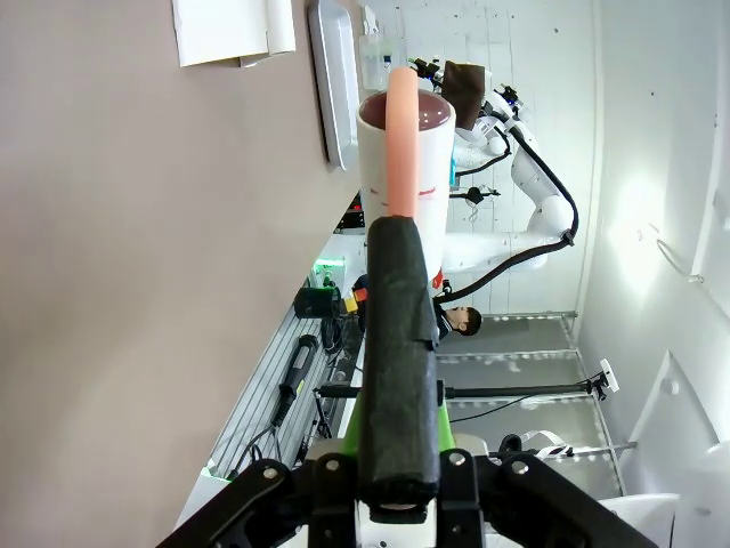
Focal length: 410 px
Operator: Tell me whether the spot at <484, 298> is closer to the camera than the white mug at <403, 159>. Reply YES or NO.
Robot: NO.
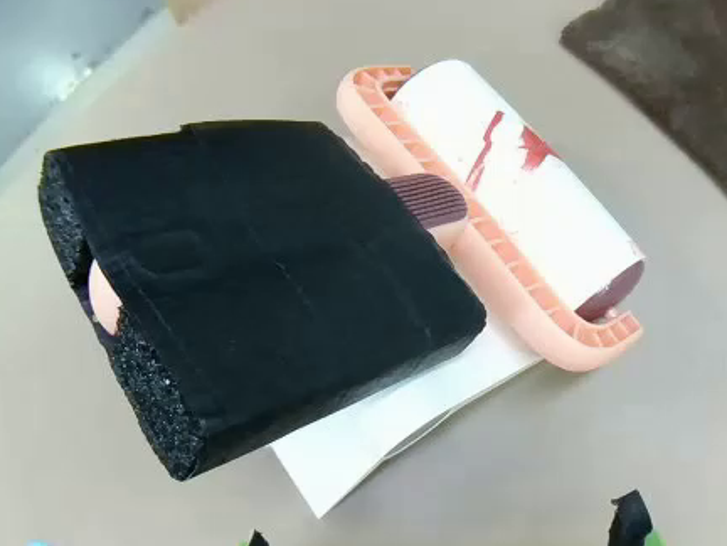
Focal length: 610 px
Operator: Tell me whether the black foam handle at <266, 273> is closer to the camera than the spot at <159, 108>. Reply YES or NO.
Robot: YES.
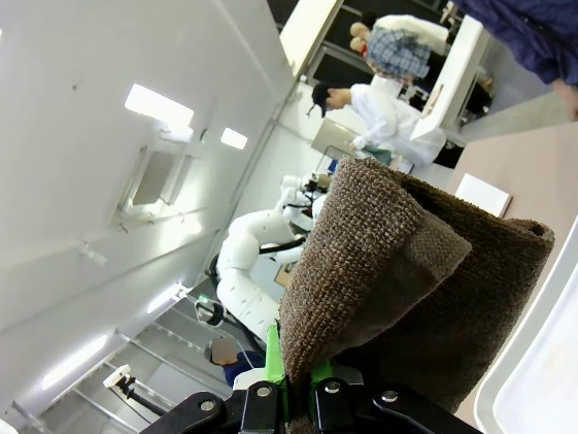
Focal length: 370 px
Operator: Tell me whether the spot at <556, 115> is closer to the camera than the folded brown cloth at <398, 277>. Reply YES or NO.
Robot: NO.
